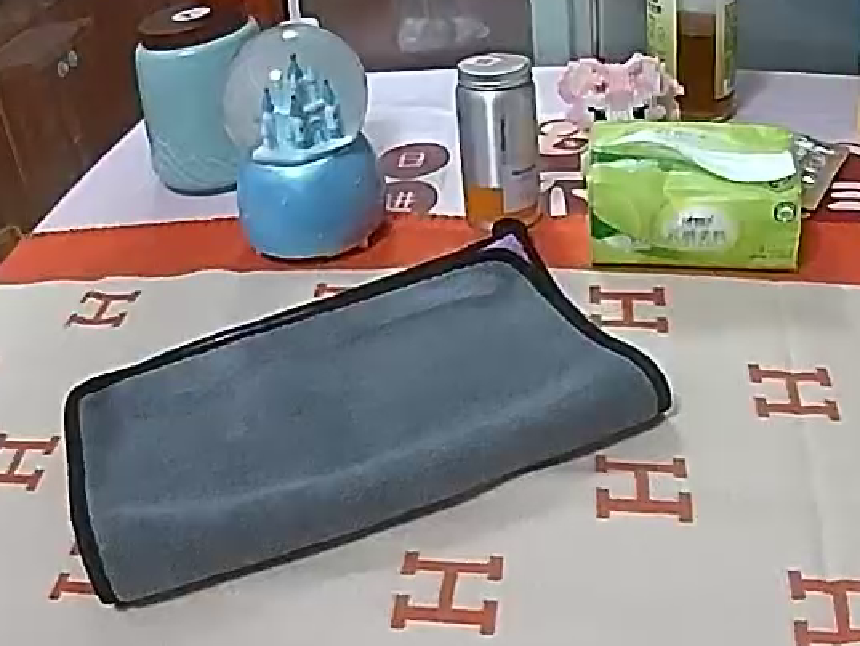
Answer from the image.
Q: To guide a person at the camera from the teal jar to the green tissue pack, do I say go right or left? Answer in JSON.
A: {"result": "right"}
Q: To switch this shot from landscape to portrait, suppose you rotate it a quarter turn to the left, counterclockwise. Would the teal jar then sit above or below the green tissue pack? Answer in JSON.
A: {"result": "below"}
